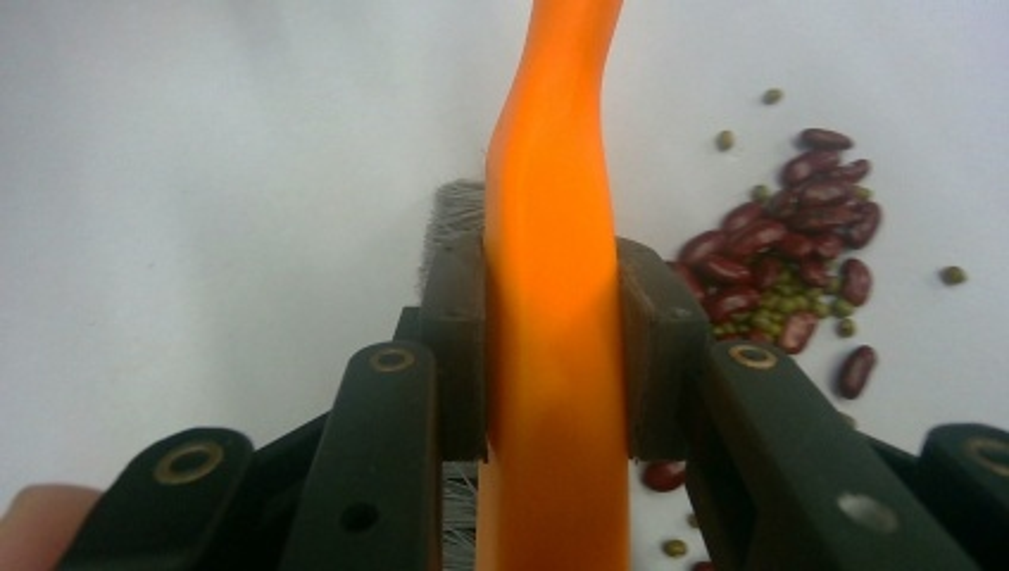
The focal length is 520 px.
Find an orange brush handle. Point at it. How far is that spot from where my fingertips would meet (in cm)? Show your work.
Where the fingertips would meet: at (544, 315), depth ~ 11.2 cm
Orange brush handle: at (550, 526), depth ~ 7.3 cm
Forward = object depth - fingertip depth = 7.3 - 11.2 = -3.9 cm
Right of the fingertips ~ -0.2 cm
Down from the fingertips ~ 2.8 cm
Total distance = sqrt(forward**2 + right**2 + down**2) = sqrt((-3.9)**2 + (-0.2)**2 + 2.8**2) = 4.8 cm
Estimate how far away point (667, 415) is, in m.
0.077
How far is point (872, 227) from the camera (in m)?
0.144
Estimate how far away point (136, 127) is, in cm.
17.2
